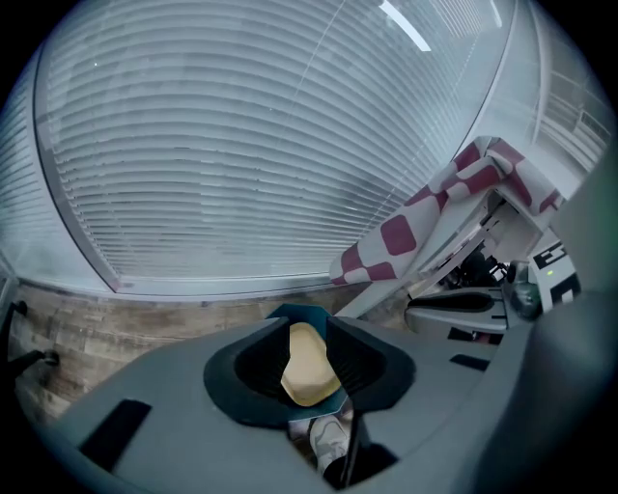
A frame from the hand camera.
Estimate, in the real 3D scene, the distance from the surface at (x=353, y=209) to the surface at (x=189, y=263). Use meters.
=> That's roughly 0.635 meters.
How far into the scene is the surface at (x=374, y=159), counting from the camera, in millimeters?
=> 363 millimeters, roughly.
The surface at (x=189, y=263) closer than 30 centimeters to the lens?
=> No.
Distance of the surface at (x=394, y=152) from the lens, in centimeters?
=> I'd estimate 35.5 centimeters.
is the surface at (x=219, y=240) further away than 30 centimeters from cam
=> Yes.
